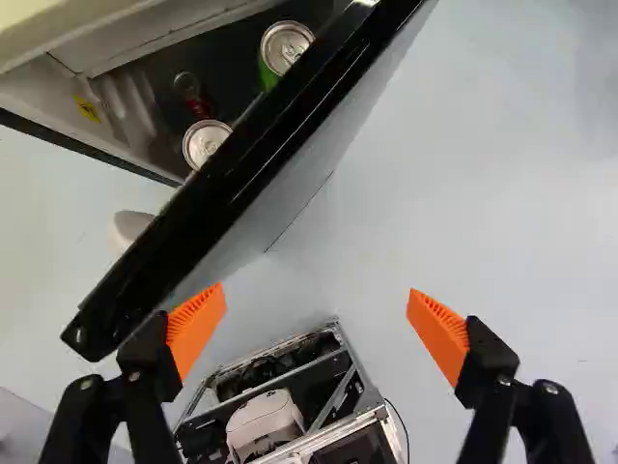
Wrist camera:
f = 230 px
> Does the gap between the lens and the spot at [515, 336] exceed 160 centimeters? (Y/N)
N
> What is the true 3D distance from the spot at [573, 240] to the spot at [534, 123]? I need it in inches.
24 inches
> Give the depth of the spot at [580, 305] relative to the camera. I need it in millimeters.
1131 millimeters
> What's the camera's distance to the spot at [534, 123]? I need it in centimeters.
107 centimeters
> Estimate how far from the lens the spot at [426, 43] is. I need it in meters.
1.00 meters
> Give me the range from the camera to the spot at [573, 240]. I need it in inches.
44 inches
